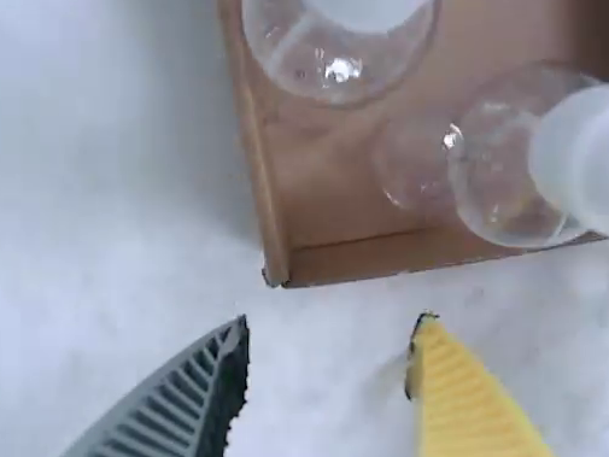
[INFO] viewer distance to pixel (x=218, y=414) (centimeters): 10.5
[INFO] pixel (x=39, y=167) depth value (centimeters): 20.4
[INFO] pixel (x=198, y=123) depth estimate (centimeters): 20.5
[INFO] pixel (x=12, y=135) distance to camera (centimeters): 20.3
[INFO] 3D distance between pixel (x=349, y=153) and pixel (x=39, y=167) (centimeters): 11.6
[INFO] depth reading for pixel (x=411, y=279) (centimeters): 21.1
